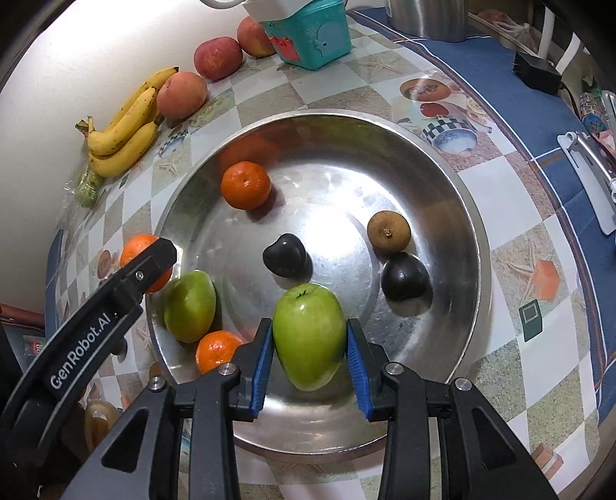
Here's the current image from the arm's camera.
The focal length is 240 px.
Question: Which of these is tinier in real life, the green fruit located at <308, 325> or the small brown fruit located at <388, 228>?
Answer: The small brown fruit.

Question: To land on the small brown fruit located at <388, 228>, should the green fruit located at <308, 325> move up or down on screen?
Answer: Up.

Question: Destination is the green fruit located at <308, 325>. Moving the steel bowl located at <337, 167> there: closer to the camera or farther from the camera?
Answer: Closer.

Question: Which way does the green fruit located at <308, 325> have to go in the picture to reach the steel bowl located at <337, 167>? Up or down?
Answer: Up.

